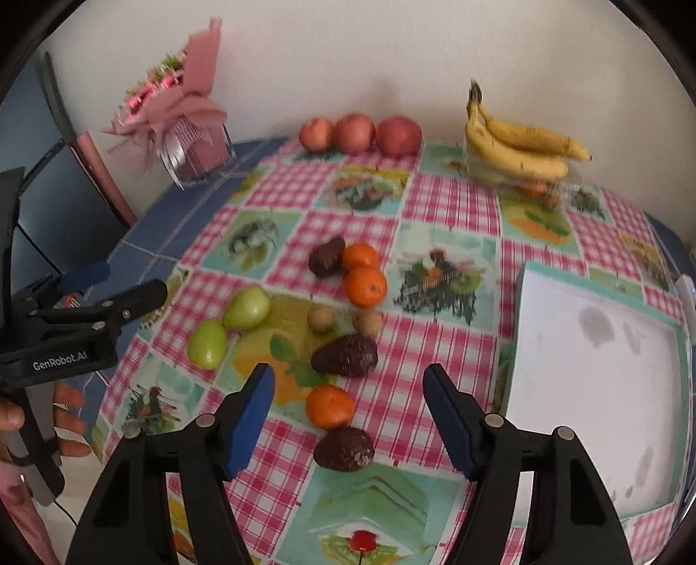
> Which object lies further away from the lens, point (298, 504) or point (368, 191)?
Point (368, 191)
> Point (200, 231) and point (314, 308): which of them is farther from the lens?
Point (200, 231)
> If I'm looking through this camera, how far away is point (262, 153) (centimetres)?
48 centimeters
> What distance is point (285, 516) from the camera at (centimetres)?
15 centimeters
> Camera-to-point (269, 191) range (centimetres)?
38 centimeters
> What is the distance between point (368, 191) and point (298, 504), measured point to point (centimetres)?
36 centimeters
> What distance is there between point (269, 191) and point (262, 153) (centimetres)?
18 centimeters
